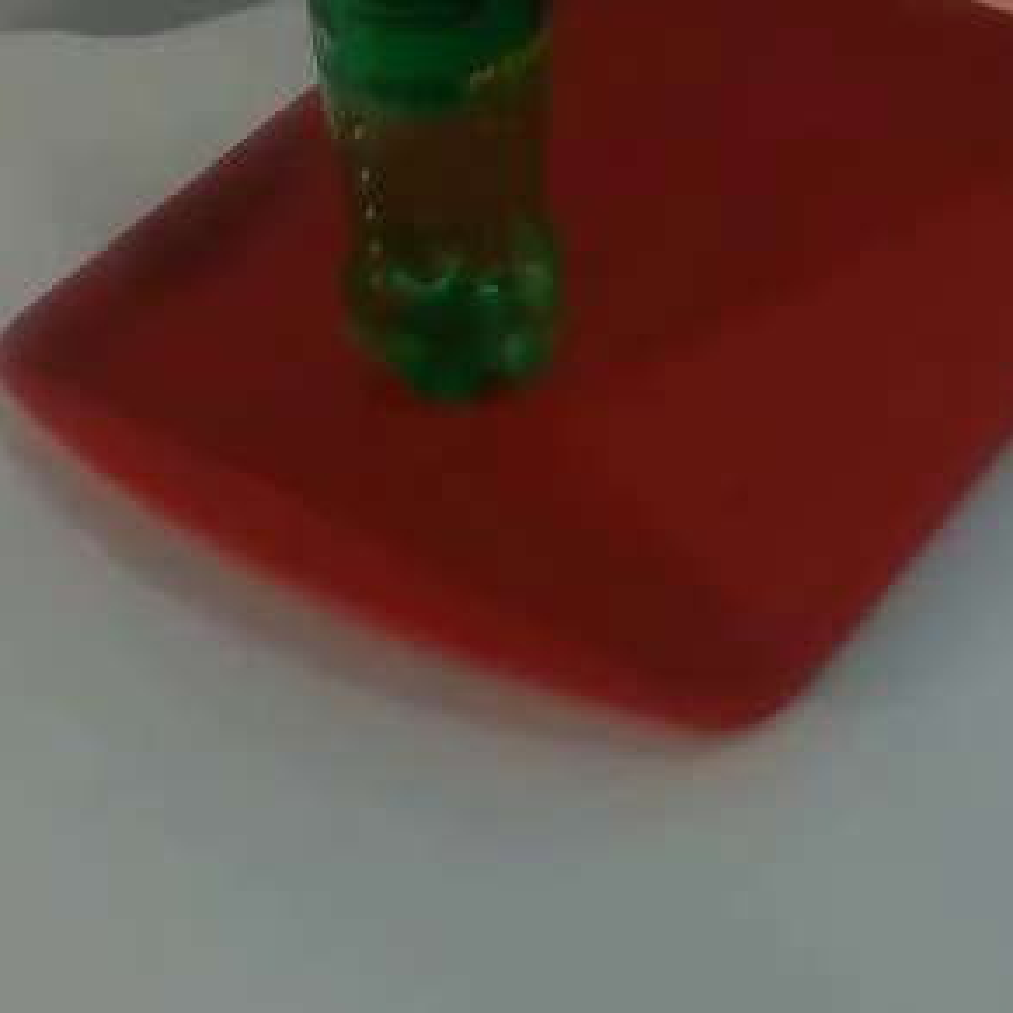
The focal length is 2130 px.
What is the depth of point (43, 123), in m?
0.696
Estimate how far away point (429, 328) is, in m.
0.580
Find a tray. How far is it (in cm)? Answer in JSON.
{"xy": [847, 367], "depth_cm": 60.1}
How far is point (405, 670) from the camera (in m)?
0.537
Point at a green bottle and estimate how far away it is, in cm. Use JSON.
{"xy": [436, 158], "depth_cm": 53.7}
